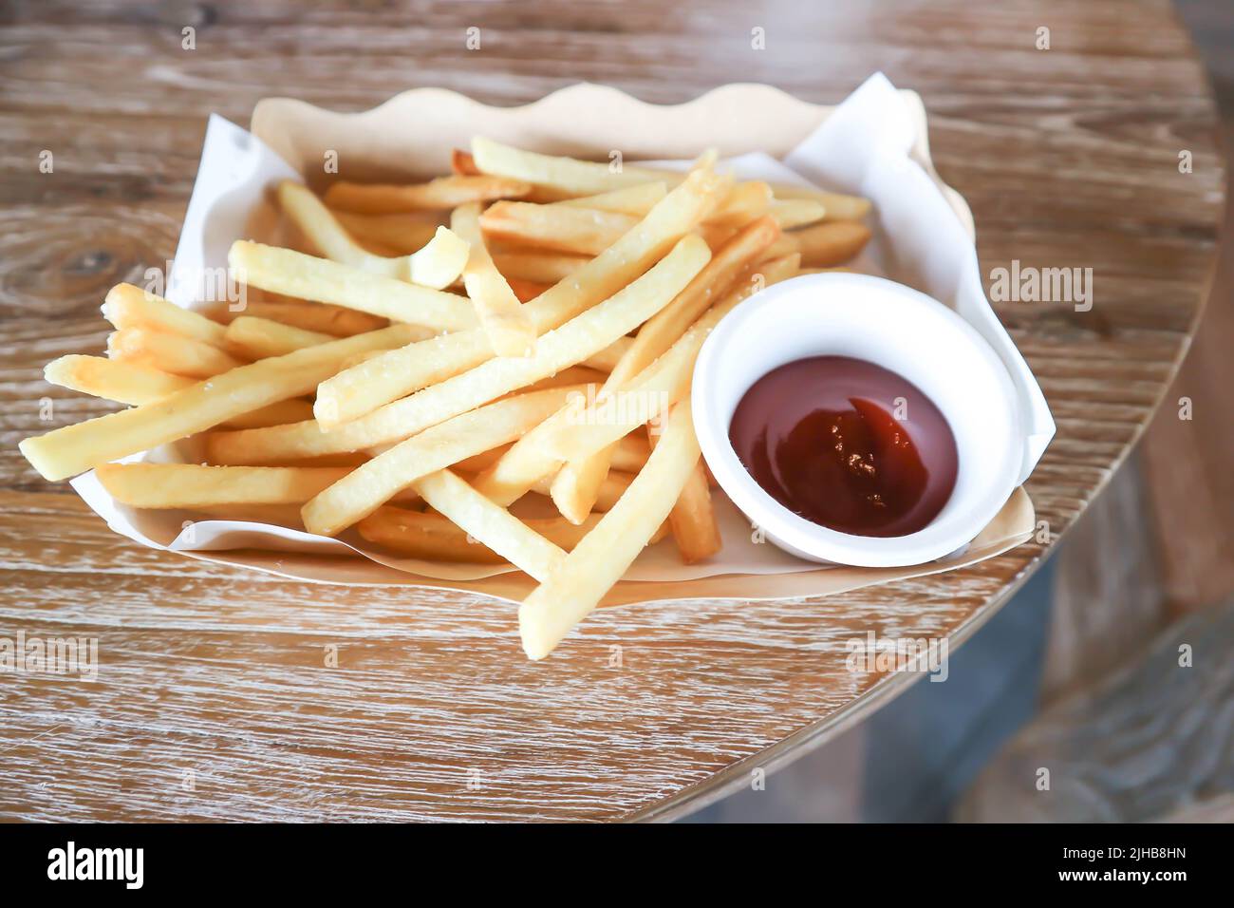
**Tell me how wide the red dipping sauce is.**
4.7 cm

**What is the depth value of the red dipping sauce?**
24.6 cm

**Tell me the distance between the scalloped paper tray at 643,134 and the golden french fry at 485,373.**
9.1 cm

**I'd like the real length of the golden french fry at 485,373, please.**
9.8 cm

